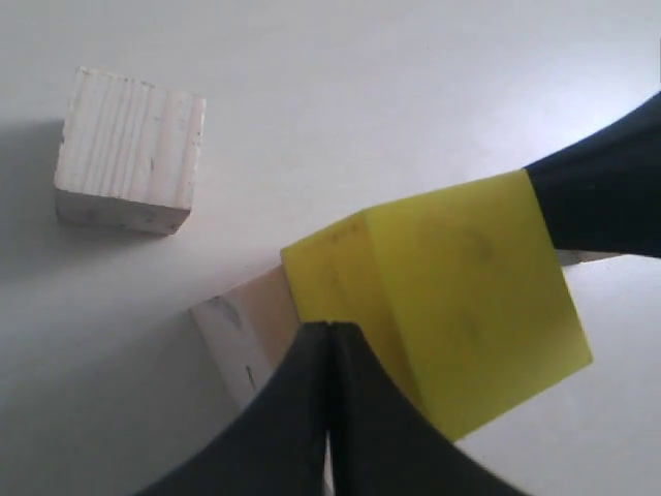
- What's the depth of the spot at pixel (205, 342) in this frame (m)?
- About 0.238 m
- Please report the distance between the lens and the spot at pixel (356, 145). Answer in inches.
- About 11.9 in
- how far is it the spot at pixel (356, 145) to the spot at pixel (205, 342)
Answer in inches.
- About 5.6 in
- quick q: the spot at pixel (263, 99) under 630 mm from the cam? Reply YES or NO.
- YES
